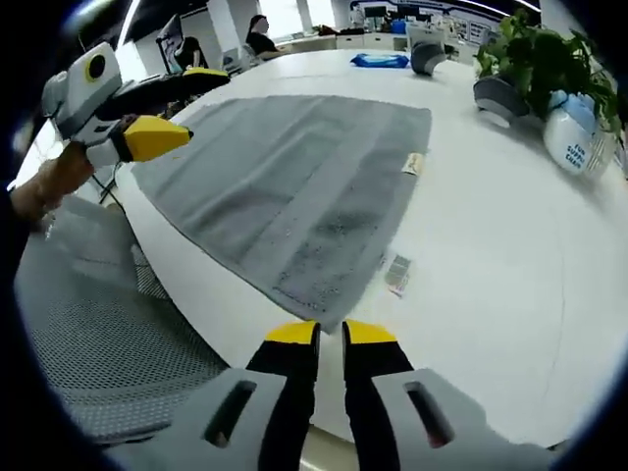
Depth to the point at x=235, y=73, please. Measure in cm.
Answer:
300.8 cm
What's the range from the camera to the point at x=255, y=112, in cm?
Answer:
35.6 cm
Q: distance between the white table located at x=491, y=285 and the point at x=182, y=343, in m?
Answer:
0.255 m
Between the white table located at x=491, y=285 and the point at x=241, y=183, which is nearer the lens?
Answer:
The white table located at x=491, y=285
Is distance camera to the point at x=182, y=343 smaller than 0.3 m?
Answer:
Yes
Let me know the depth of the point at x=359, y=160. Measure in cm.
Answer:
21.4 cm
